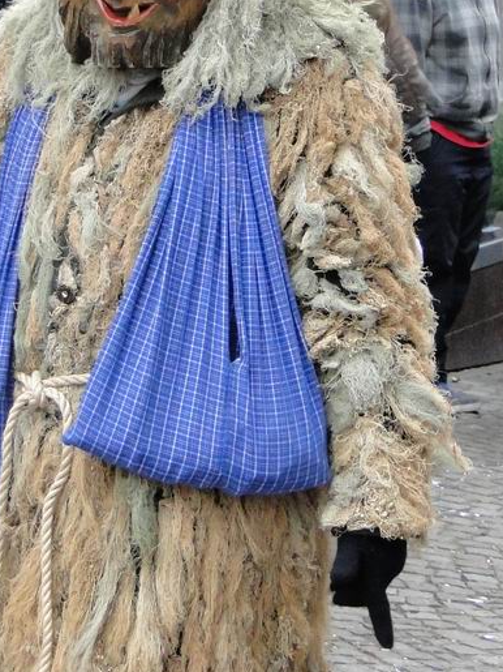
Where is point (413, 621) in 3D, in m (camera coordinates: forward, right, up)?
(9.61, 0.49, -0.87)

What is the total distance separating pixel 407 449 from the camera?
4574 millimetres

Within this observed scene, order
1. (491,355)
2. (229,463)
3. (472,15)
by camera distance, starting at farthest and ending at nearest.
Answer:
(491,355) > (472,15) > (229,463)

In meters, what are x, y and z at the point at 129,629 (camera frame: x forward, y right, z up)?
(4.62, -0.18, -0.43)

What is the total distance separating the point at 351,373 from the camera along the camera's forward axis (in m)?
4.59

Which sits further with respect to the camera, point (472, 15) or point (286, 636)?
point (472, 15)

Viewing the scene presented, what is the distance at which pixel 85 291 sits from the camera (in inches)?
186

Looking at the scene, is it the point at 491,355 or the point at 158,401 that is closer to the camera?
the point at 158,401

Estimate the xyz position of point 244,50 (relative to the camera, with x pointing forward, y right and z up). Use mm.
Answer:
(4700, -11, 426)

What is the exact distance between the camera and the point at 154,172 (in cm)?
473

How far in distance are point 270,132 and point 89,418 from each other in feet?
1.74

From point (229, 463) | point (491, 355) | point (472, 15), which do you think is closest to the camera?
point (229, 463)

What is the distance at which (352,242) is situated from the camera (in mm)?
4624

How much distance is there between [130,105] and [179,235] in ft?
0.91

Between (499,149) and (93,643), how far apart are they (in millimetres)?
11110

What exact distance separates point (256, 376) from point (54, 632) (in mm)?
501

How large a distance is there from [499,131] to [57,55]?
10.7m

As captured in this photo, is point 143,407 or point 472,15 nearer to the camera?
point 143,407

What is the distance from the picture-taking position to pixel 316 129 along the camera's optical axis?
4.68m

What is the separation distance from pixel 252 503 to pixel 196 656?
24 centimetres

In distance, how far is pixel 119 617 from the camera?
4629mm

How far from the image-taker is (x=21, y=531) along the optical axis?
15.8 ft

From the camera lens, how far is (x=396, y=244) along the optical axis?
15.6 feet
